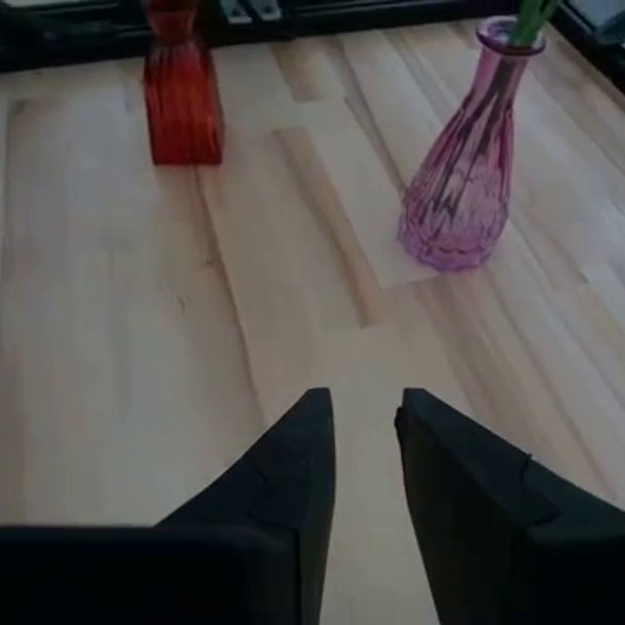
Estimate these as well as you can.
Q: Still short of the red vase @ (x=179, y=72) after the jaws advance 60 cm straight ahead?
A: No
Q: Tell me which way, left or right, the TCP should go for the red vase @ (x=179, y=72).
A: Left.
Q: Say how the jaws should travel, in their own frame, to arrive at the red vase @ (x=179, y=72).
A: Left by 10.3 cm / up by 7.5 cm / forward by 31.0 cm.
